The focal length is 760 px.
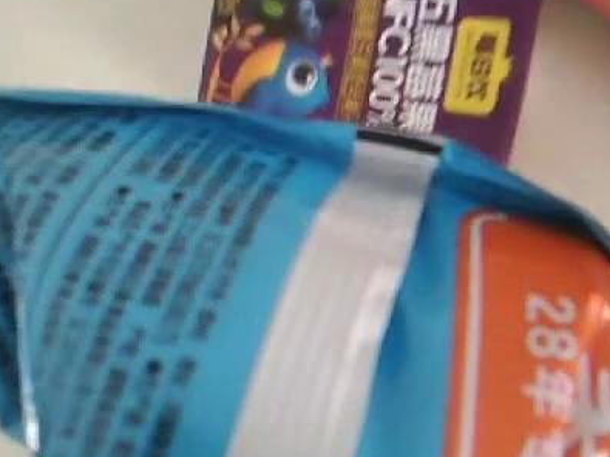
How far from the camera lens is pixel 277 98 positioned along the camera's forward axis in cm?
21.5

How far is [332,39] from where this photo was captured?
21.2 cm

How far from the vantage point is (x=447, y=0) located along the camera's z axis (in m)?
0.20

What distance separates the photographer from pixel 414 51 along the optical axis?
0.20m

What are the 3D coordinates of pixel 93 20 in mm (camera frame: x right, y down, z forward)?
(-72, -70, 260)

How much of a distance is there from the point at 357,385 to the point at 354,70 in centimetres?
15.6

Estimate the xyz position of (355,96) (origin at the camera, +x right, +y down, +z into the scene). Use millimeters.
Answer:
(14, -36, 208)

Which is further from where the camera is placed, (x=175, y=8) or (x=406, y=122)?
(x=175, y=8)

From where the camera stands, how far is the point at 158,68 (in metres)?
0.25

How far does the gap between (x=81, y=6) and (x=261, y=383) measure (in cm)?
22.9

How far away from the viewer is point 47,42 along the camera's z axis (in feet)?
0.87

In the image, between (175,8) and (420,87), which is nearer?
(420,87)

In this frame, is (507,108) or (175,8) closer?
(507,108)

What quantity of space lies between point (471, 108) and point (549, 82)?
0.03 metres

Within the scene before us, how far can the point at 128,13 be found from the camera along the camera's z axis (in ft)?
0.84

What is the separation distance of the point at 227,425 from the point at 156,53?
0.21 metres

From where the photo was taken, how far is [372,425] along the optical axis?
63 millimetres

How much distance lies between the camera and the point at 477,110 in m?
0.20

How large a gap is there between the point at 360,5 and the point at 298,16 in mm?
18

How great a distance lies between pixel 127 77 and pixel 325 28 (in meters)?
0.08

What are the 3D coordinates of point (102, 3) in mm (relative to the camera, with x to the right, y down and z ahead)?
(-68, -76, 259)
